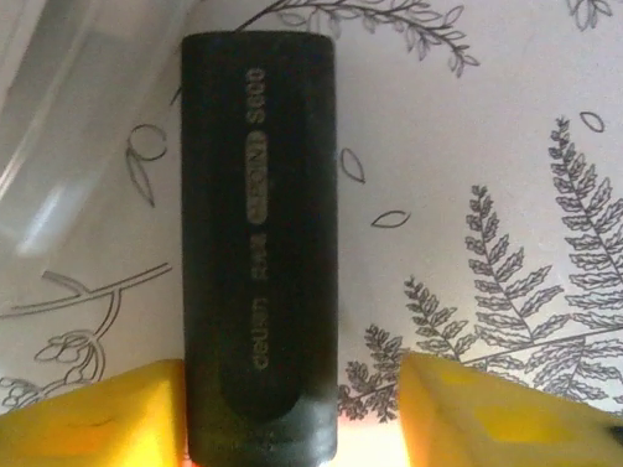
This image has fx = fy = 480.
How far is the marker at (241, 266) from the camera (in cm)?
8.2
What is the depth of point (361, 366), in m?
0.096
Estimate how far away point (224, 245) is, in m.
0.078
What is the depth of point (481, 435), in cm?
6.4
